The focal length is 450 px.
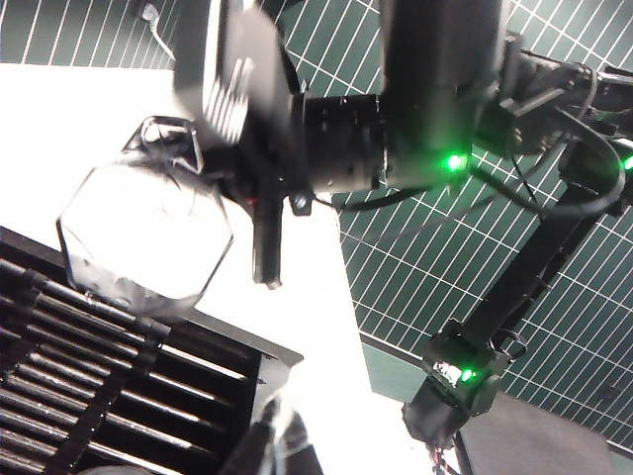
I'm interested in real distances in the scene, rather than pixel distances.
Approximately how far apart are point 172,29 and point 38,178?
87.4 cm

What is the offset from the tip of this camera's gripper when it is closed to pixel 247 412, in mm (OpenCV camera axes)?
(-53, 103, 270)

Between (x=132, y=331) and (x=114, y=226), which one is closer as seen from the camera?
(x=114, y=226)

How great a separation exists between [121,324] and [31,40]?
54.1cm

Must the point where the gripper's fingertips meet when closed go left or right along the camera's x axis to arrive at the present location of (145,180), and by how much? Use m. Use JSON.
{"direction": "left", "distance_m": 0.079}

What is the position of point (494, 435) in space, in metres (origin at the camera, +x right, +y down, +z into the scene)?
(0.211, 0.247, 0.564)

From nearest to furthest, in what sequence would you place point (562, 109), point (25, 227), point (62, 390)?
point (562, 109) < point (62, 390) < point (25, 227)

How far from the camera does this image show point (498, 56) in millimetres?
221

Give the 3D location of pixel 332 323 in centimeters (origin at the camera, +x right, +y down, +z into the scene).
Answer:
(1.0, 10.6, 56.5)

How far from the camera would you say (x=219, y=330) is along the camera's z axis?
0.427m

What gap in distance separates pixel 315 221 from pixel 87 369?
591 mm

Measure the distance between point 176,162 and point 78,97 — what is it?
2.530ft

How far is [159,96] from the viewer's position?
1201 mm

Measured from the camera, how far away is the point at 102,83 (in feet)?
3.294

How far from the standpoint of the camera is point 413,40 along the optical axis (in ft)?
0.716

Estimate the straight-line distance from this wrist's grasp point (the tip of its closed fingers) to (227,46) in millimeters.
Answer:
152

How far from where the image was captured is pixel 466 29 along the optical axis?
0.209 metres

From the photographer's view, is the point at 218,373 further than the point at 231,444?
Yes

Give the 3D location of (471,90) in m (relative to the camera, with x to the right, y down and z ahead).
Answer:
(0.073, -0.074, 0.226)

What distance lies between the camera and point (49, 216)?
47.3 centimetres

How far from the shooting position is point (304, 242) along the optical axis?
78.1 centimetres

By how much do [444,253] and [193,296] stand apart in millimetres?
1935

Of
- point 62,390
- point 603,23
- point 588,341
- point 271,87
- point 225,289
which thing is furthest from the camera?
point 588,341

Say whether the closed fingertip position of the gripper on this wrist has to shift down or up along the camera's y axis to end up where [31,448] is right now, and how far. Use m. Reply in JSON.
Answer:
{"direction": "down", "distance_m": 0.112}

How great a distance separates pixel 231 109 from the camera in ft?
0.623

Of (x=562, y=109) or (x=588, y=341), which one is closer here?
(x=562, y=109)

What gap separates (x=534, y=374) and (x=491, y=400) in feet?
6.403
